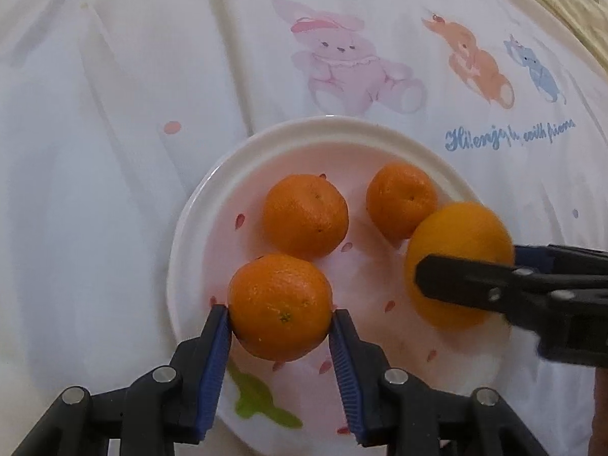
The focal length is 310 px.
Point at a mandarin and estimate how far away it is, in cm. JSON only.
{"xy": [280, 306], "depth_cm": 10.8}
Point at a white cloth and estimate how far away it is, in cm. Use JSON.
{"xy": [74, 166], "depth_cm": 15.2}
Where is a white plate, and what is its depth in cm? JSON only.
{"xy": [196, 196], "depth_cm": 15.0}
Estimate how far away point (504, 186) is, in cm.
20.7
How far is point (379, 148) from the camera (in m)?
0.19
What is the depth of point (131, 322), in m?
0.14
